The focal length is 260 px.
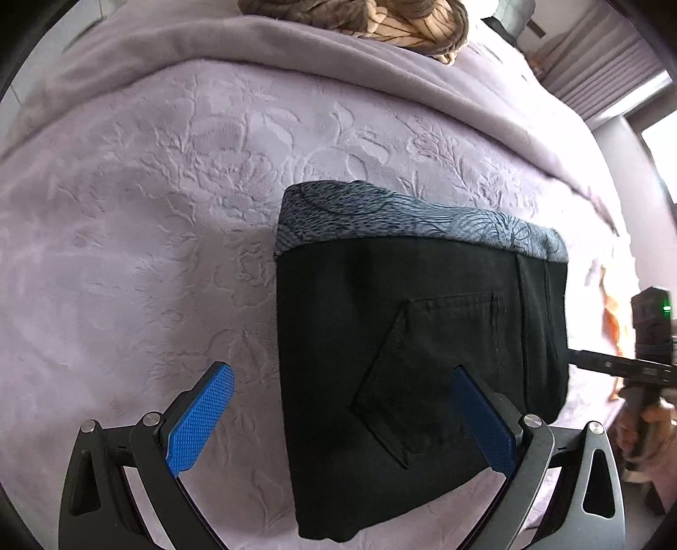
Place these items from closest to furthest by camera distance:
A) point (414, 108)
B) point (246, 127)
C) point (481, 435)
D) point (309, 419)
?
point (481, 435) → point (309, 419) → point (246, 127) → point (414, 108)

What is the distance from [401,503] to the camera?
103mm

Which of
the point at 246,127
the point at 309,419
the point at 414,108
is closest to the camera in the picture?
the point at 309,419

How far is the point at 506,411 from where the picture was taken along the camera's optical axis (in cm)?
6.5

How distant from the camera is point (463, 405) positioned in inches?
3.42

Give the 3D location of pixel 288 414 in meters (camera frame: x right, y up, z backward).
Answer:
(-0.024, -0.063, -0.113)

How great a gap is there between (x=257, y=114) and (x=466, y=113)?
240mm

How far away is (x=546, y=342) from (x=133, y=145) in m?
0.380

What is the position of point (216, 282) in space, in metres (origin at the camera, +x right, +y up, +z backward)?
(-0.077, 0.001, -0.154)

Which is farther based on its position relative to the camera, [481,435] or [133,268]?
[133,268]

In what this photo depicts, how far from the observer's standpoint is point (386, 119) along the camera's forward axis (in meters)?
0.222

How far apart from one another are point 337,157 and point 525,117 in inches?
17.75

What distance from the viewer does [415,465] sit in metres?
0.110

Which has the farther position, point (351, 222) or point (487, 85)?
point (487, 85)

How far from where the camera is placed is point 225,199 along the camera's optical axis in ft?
0.522

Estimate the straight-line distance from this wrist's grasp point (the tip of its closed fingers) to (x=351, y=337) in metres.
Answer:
0.020

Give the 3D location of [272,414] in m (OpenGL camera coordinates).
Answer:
(-0.042, -0.083, -0.148)

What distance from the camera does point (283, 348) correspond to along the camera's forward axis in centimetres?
12.0

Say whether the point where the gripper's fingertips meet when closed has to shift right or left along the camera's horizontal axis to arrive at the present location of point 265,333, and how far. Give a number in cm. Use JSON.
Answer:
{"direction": "left", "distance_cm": 4.5}

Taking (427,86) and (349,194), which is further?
(427,86)

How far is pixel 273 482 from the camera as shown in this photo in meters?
0.135

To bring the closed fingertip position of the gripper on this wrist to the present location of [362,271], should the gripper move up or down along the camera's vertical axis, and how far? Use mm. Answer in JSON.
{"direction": "up", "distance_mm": 41}

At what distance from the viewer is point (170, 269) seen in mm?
146

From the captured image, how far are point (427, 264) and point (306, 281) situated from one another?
0.064m

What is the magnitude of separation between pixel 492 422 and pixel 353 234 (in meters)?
0.101

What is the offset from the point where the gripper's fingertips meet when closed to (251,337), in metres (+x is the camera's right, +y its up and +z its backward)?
(-0.054, 0.001, -0.024)

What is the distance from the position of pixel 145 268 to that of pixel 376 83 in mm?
277
